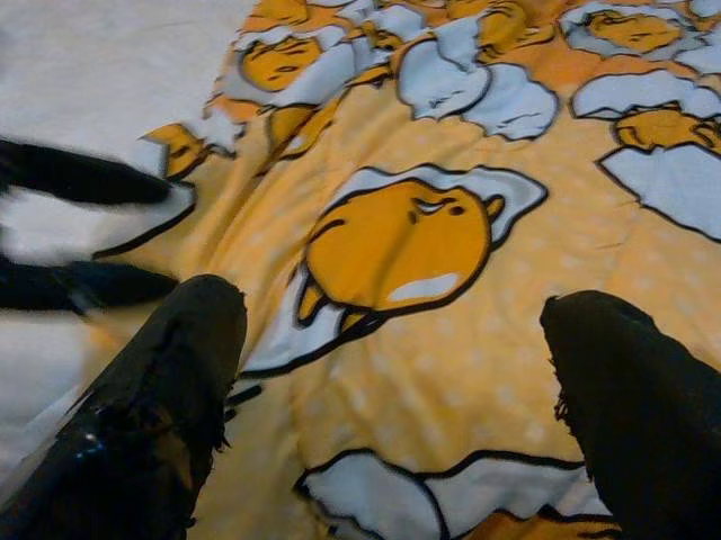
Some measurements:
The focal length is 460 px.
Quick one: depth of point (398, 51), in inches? 19.0 inches
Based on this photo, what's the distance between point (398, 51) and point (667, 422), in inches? 19.2 inches
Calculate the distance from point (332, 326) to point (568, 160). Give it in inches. 9.9 inches
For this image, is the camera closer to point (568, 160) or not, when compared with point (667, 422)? no
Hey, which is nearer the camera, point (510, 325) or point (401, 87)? point (510, 325)
